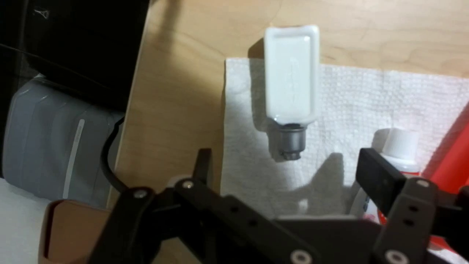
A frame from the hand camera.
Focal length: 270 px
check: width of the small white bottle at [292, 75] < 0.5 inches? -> no
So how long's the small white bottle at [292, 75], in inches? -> It's about 3.1 inches long.
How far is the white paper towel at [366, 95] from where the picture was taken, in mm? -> 174 millimetres.
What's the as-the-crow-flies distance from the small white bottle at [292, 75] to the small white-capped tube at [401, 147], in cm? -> They're about 8.0 centimetres apart.
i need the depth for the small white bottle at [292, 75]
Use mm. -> About 155 millimetres from the camera.
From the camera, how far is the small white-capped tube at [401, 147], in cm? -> Roughly 16.3 centimetres from the viewpoint.
